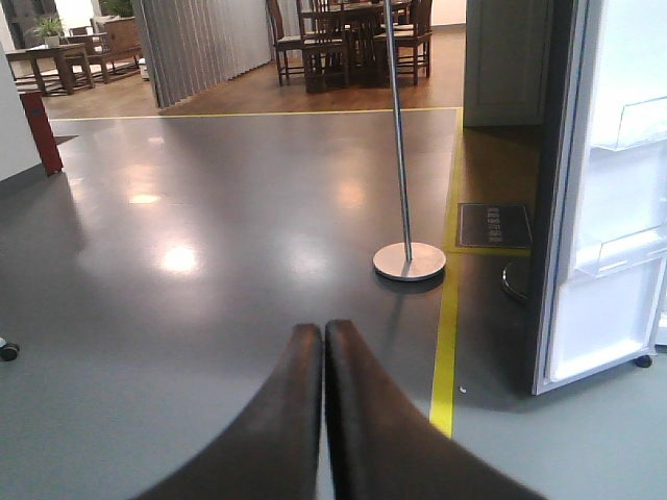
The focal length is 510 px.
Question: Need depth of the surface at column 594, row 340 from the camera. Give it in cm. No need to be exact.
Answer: 130 cm, roughly.

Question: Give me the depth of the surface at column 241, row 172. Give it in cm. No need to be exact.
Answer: It's 319 cm away.

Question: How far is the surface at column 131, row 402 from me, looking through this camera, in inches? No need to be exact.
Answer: I'd estimate 57 in.

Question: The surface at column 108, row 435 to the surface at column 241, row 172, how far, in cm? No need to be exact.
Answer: That's roughly 205 cm.

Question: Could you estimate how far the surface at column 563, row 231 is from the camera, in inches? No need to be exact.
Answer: I'd say 41 in.

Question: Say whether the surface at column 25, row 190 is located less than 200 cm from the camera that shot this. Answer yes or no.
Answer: No

